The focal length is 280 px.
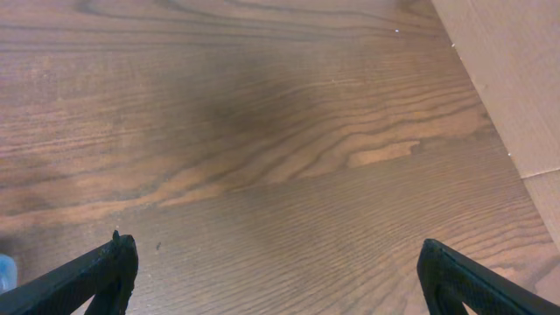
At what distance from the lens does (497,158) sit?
1.389ft

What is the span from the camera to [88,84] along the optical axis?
1.013 feet

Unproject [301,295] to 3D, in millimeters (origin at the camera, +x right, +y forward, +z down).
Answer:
(25, 290, 143)

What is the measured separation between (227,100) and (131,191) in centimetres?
14.7

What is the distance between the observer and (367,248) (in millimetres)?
325

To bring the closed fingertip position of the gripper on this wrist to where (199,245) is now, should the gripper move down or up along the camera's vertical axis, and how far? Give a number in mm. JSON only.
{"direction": "down", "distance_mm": 54}

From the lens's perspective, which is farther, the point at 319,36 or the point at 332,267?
the point at 319,36

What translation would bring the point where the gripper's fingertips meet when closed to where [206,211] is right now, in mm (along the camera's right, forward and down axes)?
(-74, 200, 22)

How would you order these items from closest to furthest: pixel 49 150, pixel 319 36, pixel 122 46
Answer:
pixel 49 150 → pixel 122 46 → pixel 319 36

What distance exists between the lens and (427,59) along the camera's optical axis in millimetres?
459

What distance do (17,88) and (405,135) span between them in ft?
1.51

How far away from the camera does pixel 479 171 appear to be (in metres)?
0.41

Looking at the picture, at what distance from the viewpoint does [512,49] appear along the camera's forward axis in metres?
0.41

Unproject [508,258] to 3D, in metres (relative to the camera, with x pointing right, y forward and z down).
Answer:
(0.304, 0.369, 0.134)

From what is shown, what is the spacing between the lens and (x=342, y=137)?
367 millimetres

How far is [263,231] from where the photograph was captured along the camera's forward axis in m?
0.30

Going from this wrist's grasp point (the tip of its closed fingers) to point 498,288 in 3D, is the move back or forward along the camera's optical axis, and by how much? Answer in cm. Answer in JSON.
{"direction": "back", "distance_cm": 3.0}

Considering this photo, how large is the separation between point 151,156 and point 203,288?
144 mm

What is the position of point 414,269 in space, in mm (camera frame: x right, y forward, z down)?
(161, 331, 132)

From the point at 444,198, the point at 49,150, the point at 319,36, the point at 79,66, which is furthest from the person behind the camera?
the point at 319,36

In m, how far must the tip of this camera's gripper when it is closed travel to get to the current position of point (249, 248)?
0.21

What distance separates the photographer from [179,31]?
0.36m

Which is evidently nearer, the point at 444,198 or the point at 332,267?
the point at 332,267

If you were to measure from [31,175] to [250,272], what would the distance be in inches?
9.03

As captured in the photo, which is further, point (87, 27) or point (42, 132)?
point (87, 27)

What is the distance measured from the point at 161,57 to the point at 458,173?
0.42 metres

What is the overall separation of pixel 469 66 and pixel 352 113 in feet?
0.83
